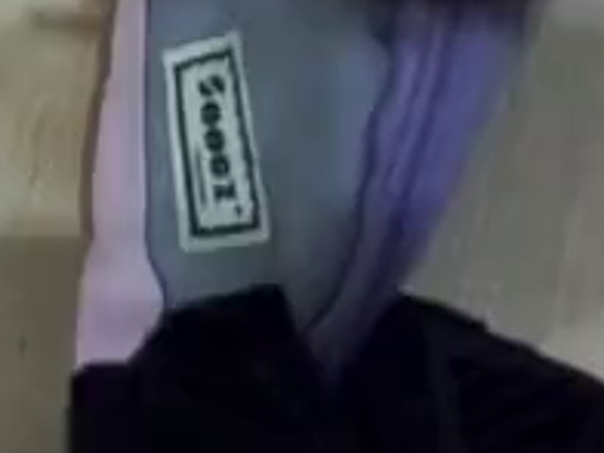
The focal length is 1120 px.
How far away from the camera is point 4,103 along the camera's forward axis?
0.256m

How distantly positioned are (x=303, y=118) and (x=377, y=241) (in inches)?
0.95

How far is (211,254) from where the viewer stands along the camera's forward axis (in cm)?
19.6

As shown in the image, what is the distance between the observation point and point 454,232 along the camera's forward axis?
291mm

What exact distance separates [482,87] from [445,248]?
0.104 meters

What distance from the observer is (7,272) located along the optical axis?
0.825 feet

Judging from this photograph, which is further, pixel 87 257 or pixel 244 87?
pixel 87 257

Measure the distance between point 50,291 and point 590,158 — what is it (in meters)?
0.141

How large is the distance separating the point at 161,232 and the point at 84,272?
0.200 feet

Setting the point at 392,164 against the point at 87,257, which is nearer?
the point at 392,164

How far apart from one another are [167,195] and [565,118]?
0.139m

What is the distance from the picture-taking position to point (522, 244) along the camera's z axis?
0.971 ft

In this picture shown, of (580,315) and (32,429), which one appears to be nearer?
(32,429)

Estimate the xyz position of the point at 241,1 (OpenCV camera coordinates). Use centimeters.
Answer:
(-1.1, -3.9, 19.6)

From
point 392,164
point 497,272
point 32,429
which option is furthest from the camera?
point 497,272

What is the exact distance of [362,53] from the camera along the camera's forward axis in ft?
0.623

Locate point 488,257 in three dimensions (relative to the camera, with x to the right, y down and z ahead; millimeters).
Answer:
(44, 8, 293)

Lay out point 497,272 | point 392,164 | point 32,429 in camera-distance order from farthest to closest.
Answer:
point 497,272 > point 32,429 > point 392,164

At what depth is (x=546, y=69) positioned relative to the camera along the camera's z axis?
1.001ft

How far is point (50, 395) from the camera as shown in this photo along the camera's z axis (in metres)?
0.251

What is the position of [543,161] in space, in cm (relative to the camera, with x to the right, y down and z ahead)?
(5.8, -1.6, 30.1)

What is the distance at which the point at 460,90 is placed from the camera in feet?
0.618

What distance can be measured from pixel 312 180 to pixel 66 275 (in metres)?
0.088
